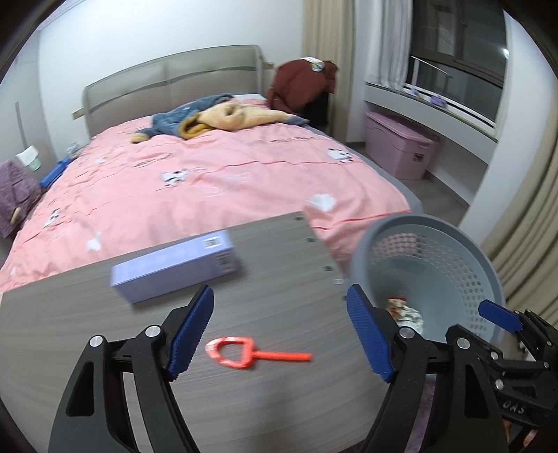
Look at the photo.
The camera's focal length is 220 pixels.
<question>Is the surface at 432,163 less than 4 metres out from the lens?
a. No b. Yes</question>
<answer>b. Yes</answer>
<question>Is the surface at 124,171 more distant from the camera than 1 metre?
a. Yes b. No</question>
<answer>b. No</answer>
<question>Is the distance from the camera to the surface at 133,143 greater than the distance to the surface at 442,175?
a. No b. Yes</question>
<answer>a. No</answer>
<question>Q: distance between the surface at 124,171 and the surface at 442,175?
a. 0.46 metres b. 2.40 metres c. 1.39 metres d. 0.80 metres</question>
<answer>b. 2.40 metres</answer>
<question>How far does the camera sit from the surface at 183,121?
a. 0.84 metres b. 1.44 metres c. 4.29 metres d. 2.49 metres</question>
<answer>a. 0.84 metres</answer>
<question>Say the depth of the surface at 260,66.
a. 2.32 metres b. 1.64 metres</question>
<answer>b. 1.64 metres</answer>
